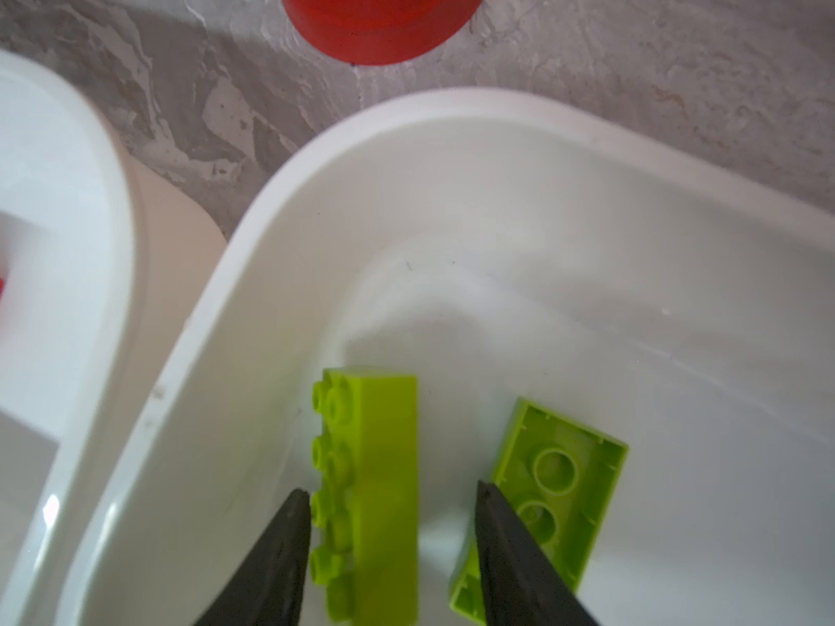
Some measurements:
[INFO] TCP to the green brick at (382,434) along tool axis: 1.1 cm.
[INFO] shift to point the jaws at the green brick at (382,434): 0.4 cm left, then 1.4 cm up.
